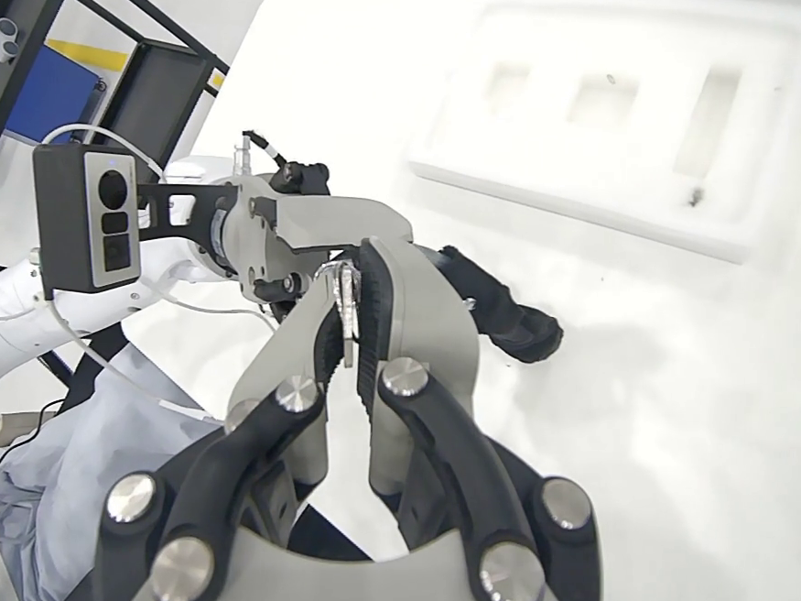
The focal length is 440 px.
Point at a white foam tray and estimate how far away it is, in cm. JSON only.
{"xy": [644, 113], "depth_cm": 36.1}
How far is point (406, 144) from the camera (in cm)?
50.5
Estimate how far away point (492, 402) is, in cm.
40.3
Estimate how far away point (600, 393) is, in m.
0.363
